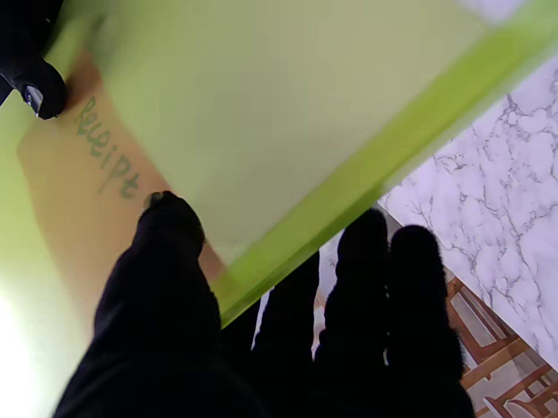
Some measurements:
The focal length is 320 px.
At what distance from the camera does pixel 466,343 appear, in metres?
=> 0.548 m
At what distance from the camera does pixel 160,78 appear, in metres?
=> 0.147 m
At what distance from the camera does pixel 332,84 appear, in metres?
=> 0.111 m
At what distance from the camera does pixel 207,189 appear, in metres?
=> 0.124 m
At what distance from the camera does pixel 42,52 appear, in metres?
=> 0.193 m
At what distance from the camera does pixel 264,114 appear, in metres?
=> 0.120 m
